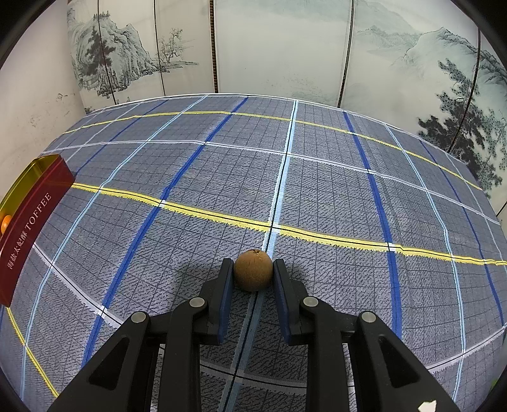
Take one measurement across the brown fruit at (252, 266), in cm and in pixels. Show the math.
Physical span ≈ 2.5 cm
Edges: (251, 249), (255, 291)
Span in the image = √((255 - 251)² + (291 - 249)²) = 42 px
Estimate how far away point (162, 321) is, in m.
0.066
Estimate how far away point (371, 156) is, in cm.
22.6
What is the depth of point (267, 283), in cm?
11.0
